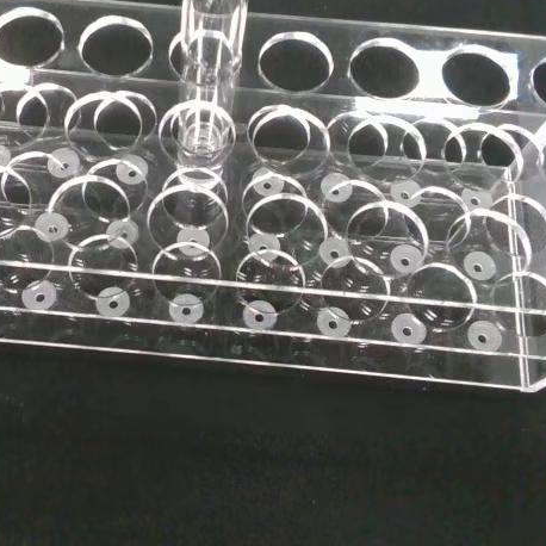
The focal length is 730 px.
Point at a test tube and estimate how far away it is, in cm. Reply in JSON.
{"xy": [208, 82], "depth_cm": 19.1}
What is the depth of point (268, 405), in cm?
22.9
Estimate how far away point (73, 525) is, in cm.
21.4
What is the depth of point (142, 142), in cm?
20.2
